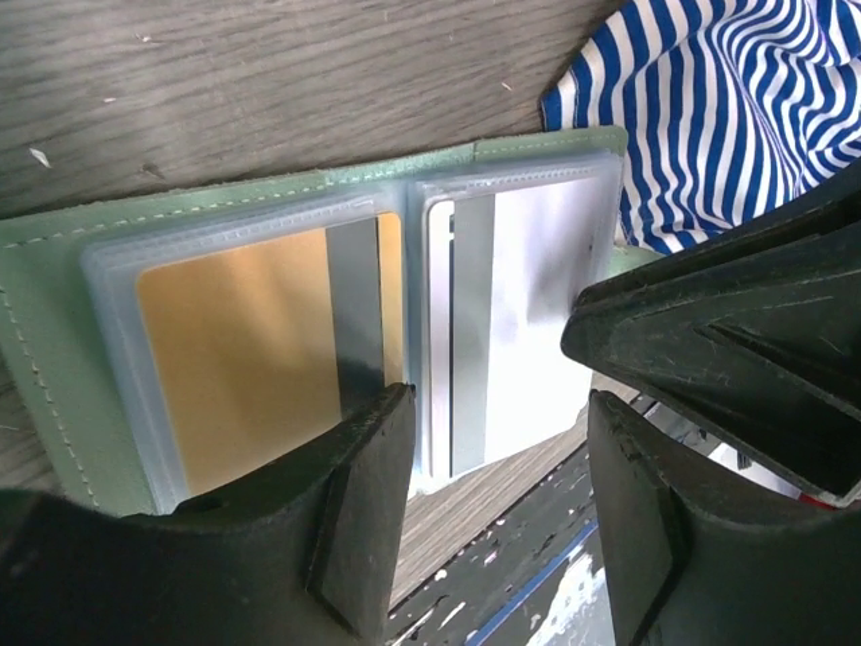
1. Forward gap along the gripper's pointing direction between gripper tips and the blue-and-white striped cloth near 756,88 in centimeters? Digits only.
13.3
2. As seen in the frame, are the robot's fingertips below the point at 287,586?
no
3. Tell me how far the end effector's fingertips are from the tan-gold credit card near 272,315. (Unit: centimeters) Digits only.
6.0
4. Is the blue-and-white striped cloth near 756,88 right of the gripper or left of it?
right
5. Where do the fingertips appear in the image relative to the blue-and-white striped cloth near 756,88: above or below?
below
